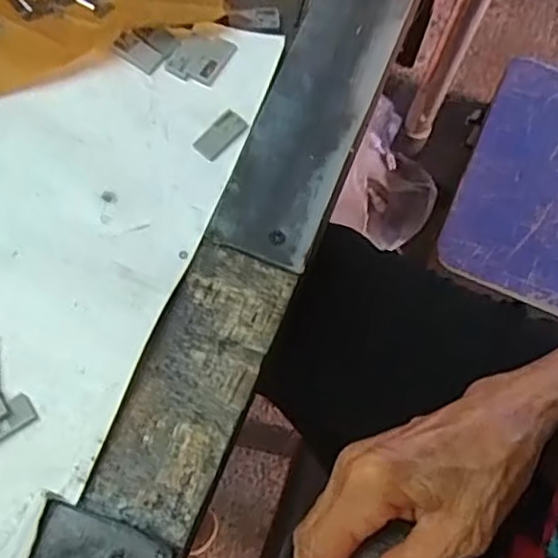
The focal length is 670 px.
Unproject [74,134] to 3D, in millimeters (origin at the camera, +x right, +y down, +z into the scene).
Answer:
(-107, -75, 361)

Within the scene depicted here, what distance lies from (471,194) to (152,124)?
0.75 m

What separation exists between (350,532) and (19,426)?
149 millimetres

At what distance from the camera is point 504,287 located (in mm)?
963

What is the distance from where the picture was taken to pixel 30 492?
278 mm

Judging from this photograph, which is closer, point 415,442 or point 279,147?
point 415,442

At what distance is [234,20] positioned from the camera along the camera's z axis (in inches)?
15.54

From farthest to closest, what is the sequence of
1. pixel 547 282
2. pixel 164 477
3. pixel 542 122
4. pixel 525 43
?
pixel 525 43 > pixel 542 122 > pixel 547 282 > pixel 164 477

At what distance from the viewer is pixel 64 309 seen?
12.21 inches

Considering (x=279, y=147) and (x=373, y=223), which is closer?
(x=279, y=147)

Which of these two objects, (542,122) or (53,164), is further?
(542,122)

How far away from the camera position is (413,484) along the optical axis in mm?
251

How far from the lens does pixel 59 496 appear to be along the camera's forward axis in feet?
0.91

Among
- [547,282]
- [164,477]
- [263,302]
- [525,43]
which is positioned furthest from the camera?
[525,43]

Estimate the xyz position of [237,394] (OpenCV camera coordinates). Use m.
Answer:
(-0.019, 0.054, 0.308)

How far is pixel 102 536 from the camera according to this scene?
10.43 inches

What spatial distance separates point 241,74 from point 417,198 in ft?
2.35

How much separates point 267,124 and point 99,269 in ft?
0.39

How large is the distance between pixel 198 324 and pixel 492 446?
143 millimetres

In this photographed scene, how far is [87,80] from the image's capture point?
0.37 meters

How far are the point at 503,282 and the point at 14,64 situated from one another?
75.7 centimetres

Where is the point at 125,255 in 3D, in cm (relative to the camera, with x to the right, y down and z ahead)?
(-7.5, -1.1, 33.1)

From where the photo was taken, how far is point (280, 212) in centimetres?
34.6
